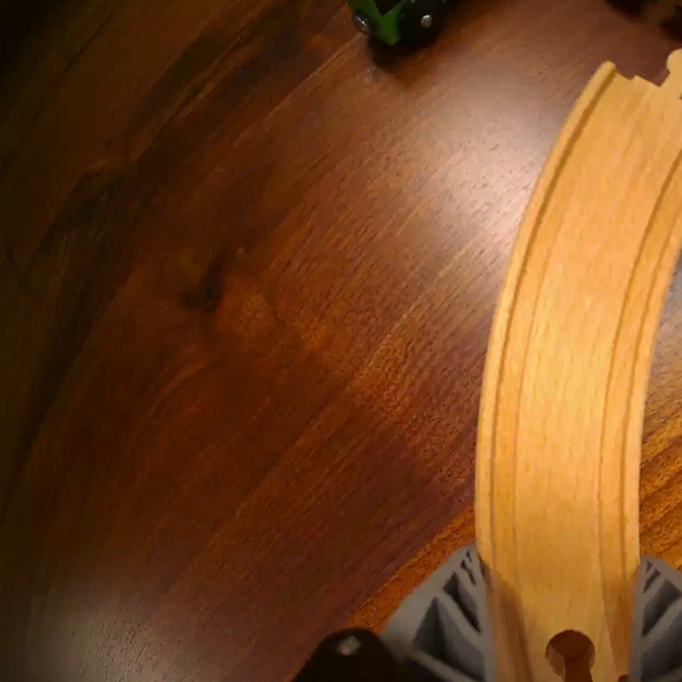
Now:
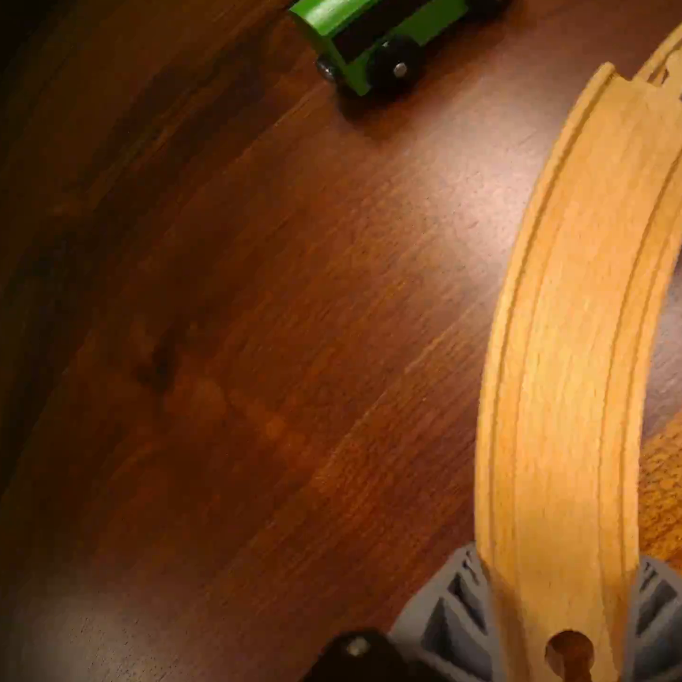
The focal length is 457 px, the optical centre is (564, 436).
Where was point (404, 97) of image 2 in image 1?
[428, 46]
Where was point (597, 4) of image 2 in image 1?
out of view
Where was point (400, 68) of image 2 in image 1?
[426, 19]
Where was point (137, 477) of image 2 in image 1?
[185, 394]
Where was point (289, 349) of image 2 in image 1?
[332, 263]
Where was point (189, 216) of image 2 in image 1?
[234, 157]
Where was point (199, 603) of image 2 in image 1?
[244, 506]
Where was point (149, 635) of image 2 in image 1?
[191, 547]
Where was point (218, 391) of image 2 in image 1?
[266, 306]
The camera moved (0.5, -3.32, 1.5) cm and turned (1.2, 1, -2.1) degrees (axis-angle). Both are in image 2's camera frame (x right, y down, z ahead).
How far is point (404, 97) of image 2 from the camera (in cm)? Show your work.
In image 1: (428, 46)
Lens distortion: too large to triangulate
Depth by eye ~ 13.6 cm
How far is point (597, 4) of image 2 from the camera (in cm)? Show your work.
In image 1: out of view, so can't triangulate
Depth by eye ~ 13.4 cm
